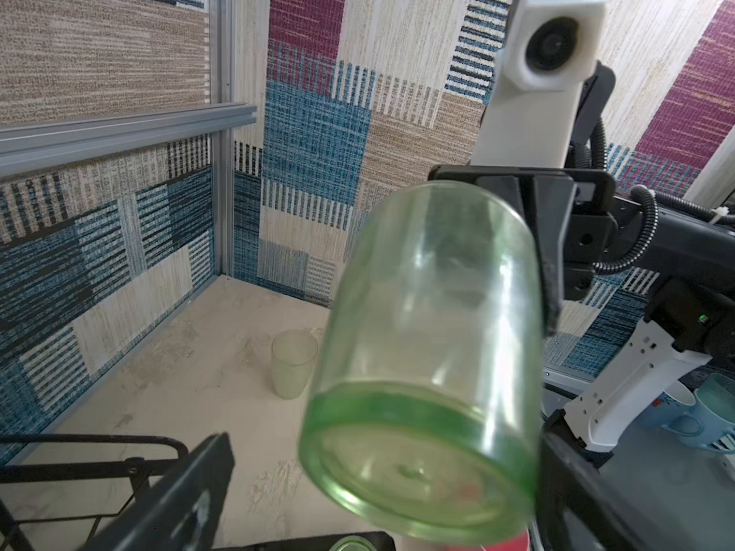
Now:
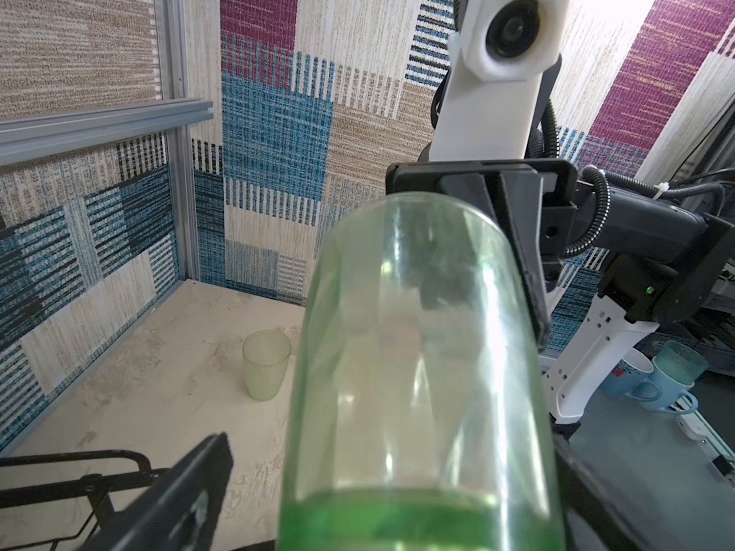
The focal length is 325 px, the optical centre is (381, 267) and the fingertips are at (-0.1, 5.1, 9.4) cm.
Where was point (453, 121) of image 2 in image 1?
[494, 129]
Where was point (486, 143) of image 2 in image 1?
[525, 151]
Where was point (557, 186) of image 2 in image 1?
[595, 196]
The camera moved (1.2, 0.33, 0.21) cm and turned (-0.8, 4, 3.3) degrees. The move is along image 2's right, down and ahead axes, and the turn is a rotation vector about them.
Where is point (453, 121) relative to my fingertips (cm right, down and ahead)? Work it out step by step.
Same point in image 1: (494, 129)
Lens distortion: small
With the camera's turn undone = (494, 129) rotated by (0.8, -4, -3.3) degrees = (462, 121)
Disparity in x = 462 − 453 = 9 px, too small to triangulate
Depth by eye ≈ 16.2 cm
Right of the camera ≈ 3.6 cm
Down from the camera ≈ -6.8 cm
From the fingertips = (right, down, depth) − fingertips = (3.6, -6.8, 16.2) − (-0.1, 5.1, 9.4) = (3.7, -11.9, 6.8) cm
Would closing now pinch that exact spot? no
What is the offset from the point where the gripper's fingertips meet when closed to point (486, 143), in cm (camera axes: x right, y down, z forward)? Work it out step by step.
Same point in image 1: (525, 151)
Lens distortion: small
With the camera's turn undone = (525, 151) rotated by (0.8, -4, -3.3) degrees = (493, 142)
Disparity in x = 493 − 486 = 7 px, too small to triangulate
Depth by eye ≈ 16.6 cm
Right of the camera ≈ 5.4 cm
Down from the camera ≈ -6.0 cm
From the fingertips = (right, down, depth) − fingertips = (5.4, -6.0, 16.6) − (-0.1, 5.1, 9.4) = (5.5, -11.1, 7.2) cm
Would closing now pinch that exact spot? no
